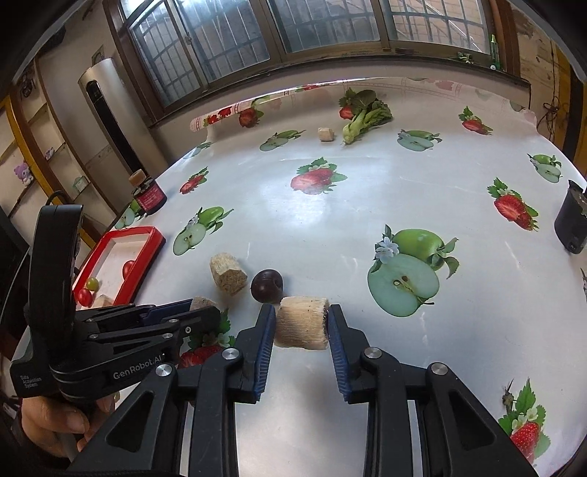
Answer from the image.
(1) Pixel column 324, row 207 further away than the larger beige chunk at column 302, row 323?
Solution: Yes
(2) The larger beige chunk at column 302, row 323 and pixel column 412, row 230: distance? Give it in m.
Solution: 0.143 m
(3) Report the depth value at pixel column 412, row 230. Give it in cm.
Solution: 19.7 cm
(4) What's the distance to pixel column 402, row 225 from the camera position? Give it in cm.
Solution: 20.4 cm
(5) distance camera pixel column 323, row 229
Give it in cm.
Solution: 22.7 cm
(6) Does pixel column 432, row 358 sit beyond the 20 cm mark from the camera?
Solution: No
